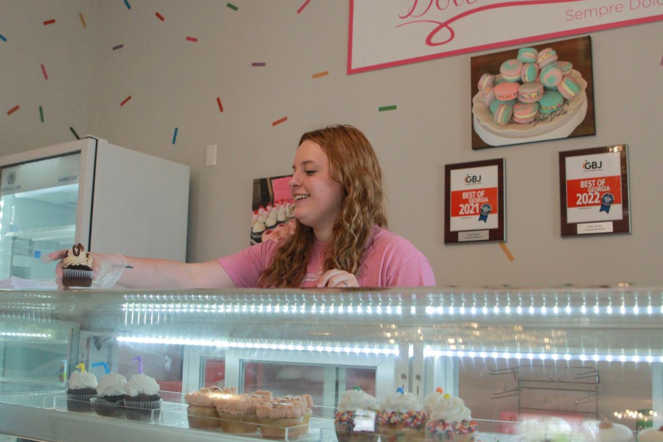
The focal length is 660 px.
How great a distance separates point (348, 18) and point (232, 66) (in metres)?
0.82

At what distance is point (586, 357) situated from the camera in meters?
1.14

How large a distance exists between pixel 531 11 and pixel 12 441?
2.62 meters

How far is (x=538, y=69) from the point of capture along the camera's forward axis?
2.91m

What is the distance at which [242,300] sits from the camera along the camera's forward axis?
4.47 feet

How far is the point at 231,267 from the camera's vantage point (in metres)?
2.32

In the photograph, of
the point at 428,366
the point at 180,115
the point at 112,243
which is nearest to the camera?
the point at 428,366

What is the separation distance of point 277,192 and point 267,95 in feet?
1.95

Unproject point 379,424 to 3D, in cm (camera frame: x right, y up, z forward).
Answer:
(9, -38, 126)

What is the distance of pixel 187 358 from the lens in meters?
1.55

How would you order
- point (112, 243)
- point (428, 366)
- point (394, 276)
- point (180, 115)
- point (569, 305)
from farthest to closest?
1. point (180, 115)
2. point (112, 243)
3. point (394, 276)
4. point (428, 366)
5. point (569, 305)

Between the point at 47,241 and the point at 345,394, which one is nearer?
the point at 345,394

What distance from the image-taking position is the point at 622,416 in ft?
3.63

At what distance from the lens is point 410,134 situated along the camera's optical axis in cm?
324

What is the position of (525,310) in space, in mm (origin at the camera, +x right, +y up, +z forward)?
(334, -155, 1144)

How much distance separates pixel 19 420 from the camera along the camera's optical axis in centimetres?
163

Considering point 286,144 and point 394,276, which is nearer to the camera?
point 394,276

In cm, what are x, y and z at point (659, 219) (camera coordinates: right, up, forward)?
(128, 1, 259)

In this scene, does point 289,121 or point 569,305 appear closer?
point 569,305

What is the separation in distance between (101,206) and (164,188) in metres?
0.46

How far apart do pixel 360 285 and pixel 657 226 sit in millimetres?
1331

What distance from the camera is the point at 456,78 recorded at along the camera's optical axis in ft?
10.3

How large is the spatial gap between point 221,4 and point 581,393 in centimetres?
356
